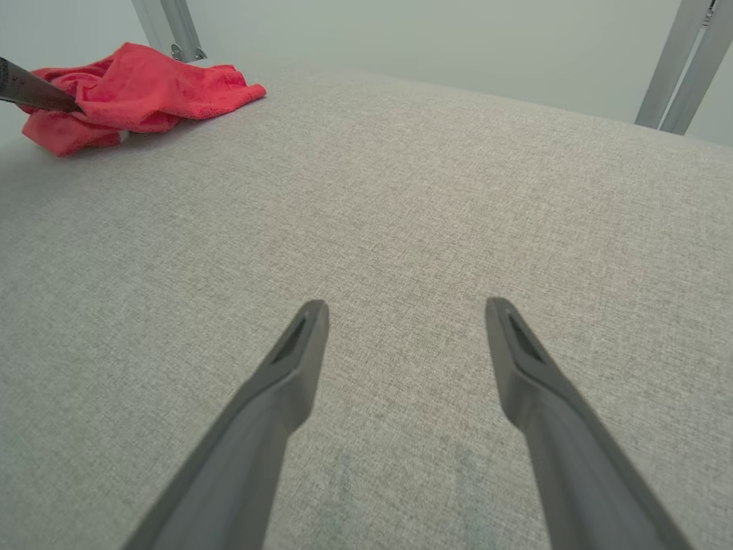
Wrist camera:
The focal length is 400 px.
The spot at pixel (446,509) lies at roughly 0.145 m from the camera.
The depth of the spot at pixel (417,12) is 0.656 m.
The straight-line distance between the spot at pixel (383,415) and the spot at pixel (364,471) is 0.023 m.
